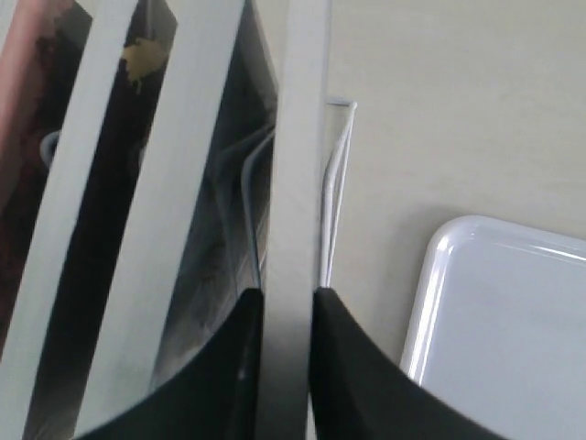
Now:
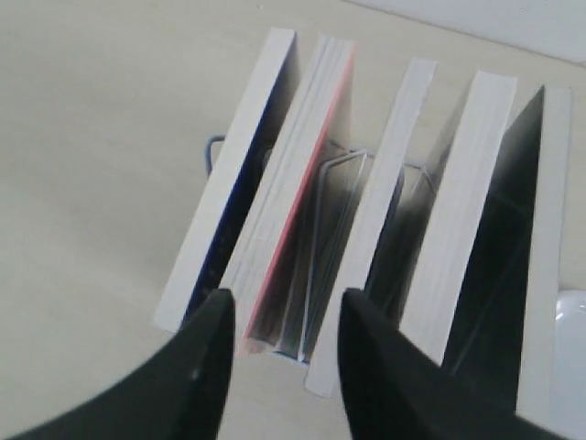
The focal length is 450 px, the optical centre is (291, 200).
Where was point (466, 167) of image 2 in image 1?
[182, 121]
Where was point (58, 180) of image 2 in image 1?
out of view
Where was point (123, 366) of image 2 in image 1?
out of view
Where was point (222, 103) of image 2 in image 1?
hidden
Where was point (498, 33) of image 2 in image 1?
out of view
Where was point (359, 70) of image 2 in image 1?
out of view
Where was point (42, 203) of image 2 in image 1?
out of view
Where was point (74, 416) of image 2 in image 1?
on the gripper
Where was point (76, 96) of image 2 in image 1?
out of view
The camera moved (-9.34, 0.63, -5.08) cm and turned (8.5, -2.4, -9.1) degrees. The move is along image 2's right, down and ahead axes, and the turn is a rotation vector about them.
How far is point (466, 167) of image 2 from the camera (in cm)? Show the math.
Same point in image 1: (182, 121)
Lens distortion: small
With the camera's turn undone = (182, 121) rotated by (-8.5, 2.4, 9.1) degrees = (212, 174)
Disparity in x = 212 - 466 = -254 px
Pixels from centre = 212 - 291 = -79 px
Depth = (focal length * move right - pixels from centre * move ahead) / disparity = (450 * (-9.34) - (-79) * (-5.08)) / (-254) = (-4203 - 401.32) / (-254) = -4604.32 / (-254) = 18.1 cm
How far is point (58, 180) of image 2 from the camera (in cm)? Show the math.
Same point in image 1: out of view, so can't triangulate
Depth ≈ 43.4 cm
